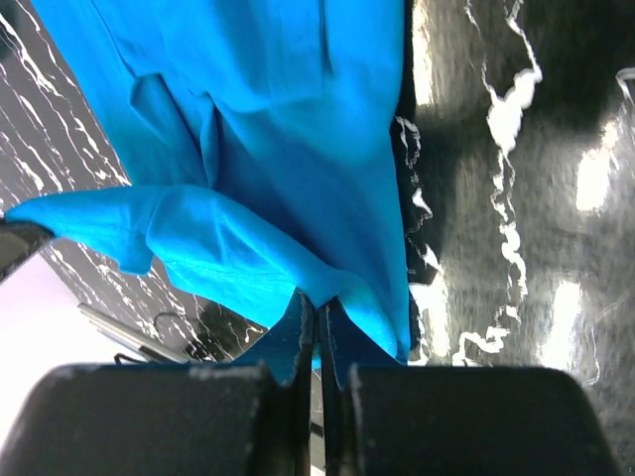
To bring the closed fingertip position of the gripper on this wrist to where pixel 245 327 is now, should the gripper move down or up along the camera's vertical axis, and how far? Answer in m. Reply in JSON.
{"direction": "down", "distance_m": 0.063}

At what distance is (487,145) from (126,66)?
185 mm

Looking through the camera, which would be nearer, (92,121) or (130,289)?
(92,121)

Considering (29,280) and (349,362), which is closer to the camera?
(349,362)

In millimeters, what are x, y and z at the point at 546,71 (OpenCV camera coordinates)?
(69, -53, 119)

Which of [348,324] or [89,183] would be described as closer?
[348,324]

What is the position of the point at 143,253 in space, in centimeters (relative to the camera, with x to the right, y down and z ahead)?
(-9.0, 0.6, 19.5)

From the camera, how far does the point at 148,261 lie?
200mm

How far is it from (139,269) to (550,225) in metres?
0.191

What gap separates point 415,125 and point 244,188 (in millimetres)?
93

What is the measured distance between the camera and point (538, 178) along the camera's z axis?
14.0 centimetres

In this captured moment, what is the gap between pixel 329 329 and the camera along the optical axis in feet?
0.320

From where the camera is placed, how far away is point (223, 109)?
17.6 cm

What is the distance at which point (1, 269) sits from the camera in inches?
9.02

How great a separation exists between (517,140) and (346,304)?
86 millimetres

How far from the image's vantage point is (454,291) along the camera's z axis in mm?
197

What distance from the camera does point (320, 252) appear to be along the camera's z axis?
19.5 cm

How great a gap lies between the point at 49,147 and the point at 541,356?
1.381 ft

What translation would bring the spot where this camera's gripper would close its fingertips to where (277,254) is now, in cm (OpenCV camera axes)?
(-1.5, -1.5, 0.0)

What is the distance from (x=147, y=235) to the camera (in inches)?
7.23

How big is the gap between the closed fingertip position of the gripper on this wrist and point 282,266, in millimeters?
17

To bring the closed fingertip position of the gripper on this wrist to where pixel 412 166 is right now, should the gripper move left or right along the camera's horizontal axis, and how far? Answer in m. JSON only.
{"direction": "right", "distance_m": 0.040}

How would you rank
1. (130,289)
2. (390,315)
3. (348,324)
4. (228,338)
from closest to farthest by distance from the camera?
(348,324) → (390,315) → (228,338) → (130,289)

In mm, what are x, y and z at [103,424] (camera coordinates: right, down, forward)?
(-18, 15, 31)

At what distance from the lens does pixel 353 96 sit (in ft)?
0.477

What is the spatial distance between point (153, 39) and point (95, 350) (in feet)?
2.730

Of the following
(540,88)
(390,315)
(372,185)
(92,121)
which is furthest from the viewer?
(92,121)
